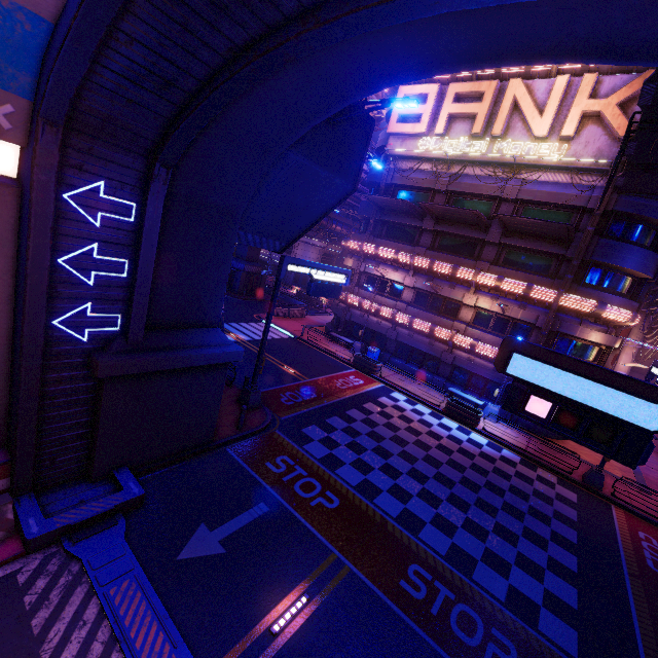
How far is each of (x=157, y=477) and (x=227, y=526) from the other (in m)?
2.87

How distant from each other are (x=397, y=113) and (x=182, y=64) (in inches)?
965

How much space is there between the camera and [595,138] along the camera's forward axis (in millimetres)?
19141

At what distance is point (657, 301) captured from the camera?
1172 inches

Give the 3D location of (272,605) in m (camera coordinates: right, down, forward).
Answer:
(-1.32, 6.52, 7.77)

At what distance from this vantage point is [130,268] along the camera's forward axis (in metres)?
8.45

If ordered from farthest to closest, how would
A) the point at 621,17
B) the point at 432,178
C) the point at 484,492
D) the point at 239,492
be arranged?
the point at 432,178 > the point at 484,492 > the point at 239,492 > the point at 621,17

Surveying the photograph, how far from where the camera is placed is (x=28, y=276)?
22.4 ft

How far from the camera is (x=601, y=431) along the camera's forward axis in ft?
22.0

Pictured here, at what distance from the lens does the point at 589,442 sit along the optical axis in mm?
6816

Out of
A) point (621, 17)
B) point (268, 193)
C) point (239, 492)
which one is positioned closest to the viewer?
point (621, 17)

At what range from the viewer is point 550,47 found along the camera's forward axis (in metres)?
5.17

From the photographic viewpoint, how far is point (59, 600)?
6742 millimetres

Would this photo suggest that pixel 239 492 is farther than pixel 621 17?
Yes

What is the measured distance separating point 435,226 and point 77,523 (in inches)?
1037

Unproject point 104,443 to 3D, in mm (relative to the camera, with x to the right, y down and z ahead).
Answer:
(-6273, 3201, 9188)

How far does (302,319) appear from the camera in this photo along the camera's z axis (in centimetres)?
3638

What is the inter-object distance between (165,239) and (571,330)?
2338 centimetres

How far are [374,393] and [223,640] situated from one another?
1623 centimetres

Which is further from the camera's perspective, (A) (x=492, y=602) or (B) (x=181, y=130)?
(A) (x=492, y=602)

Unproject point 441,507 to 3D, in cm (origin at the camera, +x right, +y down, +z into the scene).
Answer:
(438, 693, 1279)

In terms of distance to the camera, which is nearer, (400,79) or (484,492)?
(400,79)

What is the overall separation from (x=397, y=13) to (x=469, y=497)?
15.6 meters
